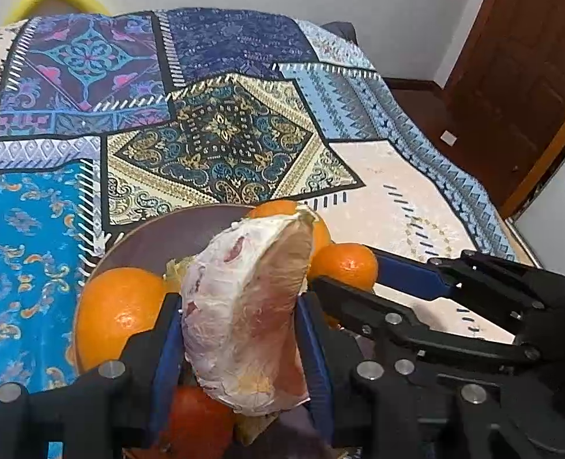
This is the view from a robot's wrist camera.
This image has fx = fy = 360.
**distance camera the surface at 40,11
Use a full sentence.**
From the viewpoint of this photo, the surface at 40,11 is 0.769 m away.

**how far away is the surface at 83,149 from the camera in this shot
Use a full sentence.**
The distance between the lens and the surface at 83,149 is 0.290 m.

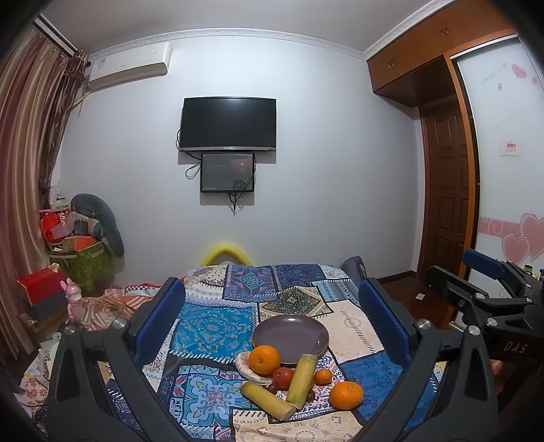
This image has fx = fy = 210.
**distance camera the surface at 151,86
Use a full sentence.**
From the viewpoint of this photo, the surface at 151,86 is 1.291 m away.

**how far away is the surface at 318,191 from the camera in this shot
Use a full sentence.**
The distance between the lens and the surface at 318,191 is 1.696 m.

